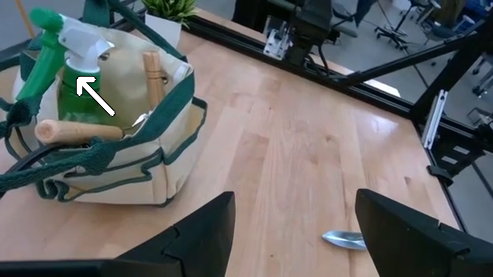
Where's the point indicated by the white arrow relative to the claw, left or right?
Left
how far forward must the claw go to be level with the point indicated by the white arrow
Approx. 16.2 cm
